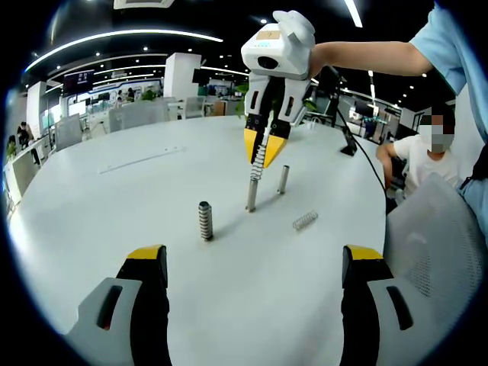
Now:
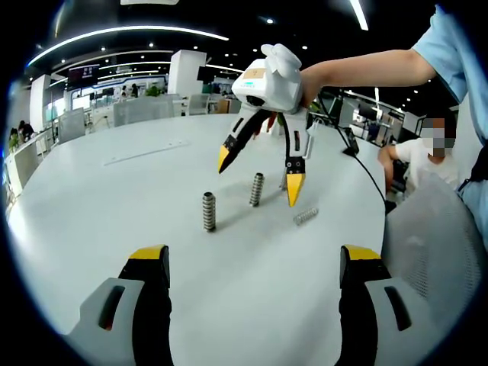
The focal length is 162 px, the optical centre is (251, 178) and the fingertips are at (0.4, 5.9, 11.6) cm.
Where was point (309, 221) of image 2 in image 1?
[309, 225]
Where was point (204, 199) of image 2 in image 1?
[200, 209]
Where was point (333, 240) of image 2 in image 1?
[334, 244]
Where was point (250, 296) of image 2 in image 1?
[249, 305]
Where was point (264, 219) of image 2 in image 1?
[262, 225]
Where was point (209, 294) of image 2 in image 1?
[208, 303]
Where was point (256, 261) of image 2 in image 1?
[255, 270]
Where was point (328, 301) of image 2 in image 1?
[330, 303]
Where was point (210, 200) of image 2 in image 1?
[205, 210]
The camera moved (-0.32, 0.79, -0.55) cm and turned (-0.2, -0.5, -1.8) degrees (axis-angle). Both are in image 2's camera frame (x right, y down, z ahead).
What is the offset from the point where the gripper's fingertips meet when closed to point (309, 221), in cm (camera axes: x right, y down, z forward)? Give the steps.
Same point in image 1: (309, 225)
Lens distortion: small
With the camera's turn undone = (309, 225) rotated by (0.2, 0.5, 1.8) degrees = (309, 226)
Disparity in y = 226 − 221 = 5 px, too small to triangulate
Depth ≈ 25.0 cm
Right of the camera ≈ 9.7 cm
Down from the camera ≈ 7.1 cm
From the fingertips = (right, down, depth) − fingertips = (9.7, 7.1, 25.0) − (0.4, 5.9, 11.6) = (9.3, 1.2, 13.4) cm
Between the fingers? no
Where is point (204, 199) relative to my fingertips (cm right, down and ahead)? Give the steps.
Same point in image 1: (200, 209)
Lens distortion: small
With the camera's turn undone = (200, 209) rotated by (0.2, 0.5, 1.8) degrees = (201, 207)
Disparity in y = 207 − 199 = 8 px, too small to triangulate
Depth ≈ 18.4 cm
Right of the camera ≈ -5.5 cm
Down from the camera ≈ 2.4 cm
From the fingertips = (right, down, depth) − fingertips = (-5.5, 2.4, 18.4) − (0.4, 5.9, 11.6) = (-5.9, -3.5, 6.8) cm
Between the fingers? no
